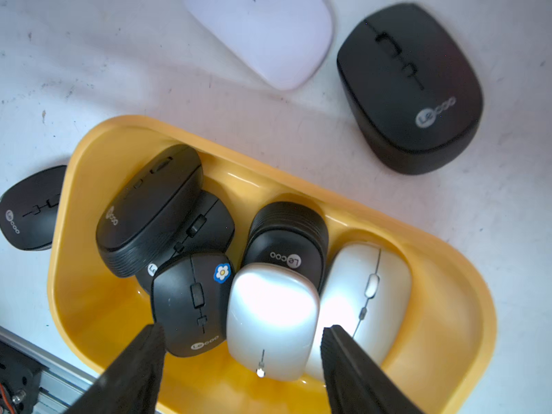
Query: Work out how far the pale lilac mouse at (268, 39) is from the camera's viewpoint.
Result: roughly 169 mm
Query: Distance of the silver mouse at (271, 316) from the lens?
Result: roughly 151 mm
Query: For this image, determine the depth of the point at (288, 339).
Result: roughly 153 mm
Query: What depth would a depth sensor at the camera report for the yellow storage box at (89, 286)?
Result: roughly 164 mm
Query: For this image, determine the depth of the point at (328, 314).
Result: roughly 172 mm
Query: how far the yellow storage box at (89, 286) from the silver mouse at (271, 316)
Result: roughly 142 mm
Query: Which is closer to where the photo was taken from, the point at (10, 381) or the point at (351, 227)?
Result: the point at (351, 227)
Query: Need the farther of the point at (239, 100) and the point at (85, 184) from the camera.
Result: the point at (239, 100)
